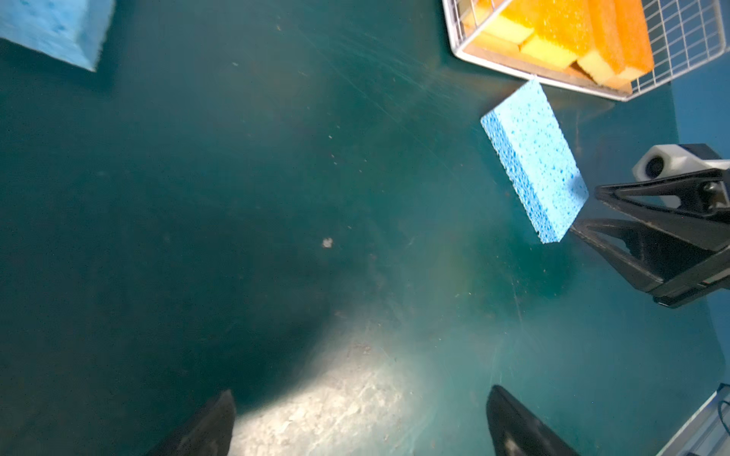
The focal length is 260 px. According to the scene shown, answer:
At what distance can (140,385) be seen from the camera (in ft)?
0.35

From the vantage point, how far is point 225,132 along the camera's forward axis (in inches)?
4.99

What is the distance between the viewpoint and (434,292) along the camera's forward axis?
0.17 metres

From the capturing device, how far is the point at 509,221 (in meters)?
0.21

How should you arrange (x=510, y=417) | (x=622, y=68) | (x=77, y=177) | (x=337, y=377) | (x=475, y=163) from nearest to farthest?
(x=510, y=417) → (x=77, y=177) → (x=337, y=377) → (x=475, y=163) → (x=622, y=68)

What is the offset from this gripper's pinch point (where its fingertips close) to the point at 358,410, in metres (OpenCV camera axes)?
(0.000, 0.035, 0.051)

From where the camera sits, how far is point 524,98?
0.21m

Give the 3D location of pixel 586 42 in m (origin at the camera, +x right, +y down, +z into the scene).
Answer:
(0.194, -0.166, 0.220)

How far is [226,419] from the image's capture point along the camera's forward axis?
8.5 centimetres

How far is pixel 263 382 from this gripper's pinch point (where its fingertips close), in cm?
5.7

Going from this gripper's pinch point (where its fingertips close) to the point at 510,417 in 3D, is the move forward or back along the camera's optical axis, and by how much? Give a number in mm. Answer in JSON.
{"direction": "back", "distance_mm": 17}

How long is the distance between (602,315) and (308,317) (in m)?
0.31

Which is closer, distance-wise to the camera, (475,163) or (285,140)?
(285,140)

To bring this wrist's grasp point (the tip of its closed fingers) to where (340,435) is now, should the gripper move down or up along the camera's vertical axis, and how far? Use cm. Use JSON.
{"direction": "down", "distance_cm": 4.4}

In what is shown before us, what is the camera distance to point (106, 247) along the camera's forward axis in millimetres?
105

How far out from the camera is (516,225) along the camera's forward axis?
0.716 feet

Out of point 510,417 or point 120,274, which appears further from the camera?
point 120,274

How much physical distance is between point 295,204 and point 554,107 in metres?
0.28

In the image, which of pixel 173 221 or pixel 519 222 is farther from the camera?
pixel 519 222

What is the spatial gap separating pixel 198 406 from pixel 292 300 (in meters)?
0.06

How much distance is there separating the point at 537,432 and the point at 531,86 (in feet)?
0.82

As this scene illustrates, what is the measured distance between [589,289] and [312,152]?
297 mm

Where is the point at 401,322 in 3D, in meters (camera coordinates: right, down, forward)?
(0.026, 0.043, 0.161)

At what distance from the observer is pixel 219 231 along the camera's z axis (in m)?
0.12

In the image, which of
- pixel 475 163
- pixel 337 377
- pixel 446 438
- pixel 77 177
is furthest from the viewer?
pixel 475 163

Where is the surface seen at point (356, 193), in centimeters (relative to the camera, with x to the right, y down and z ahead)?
(-0.3, -3.1, 15.5)

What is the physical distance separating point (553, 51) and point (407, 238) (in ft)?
0.67
